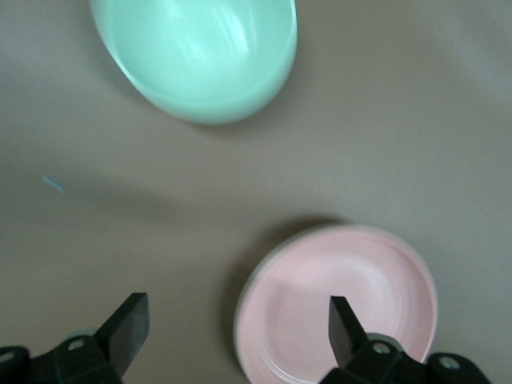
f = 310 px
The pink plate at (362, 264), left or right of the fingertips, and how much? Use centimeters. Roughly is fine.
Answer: right 11
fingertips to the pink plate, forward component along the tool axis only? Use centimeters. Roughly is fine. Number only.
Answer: 13
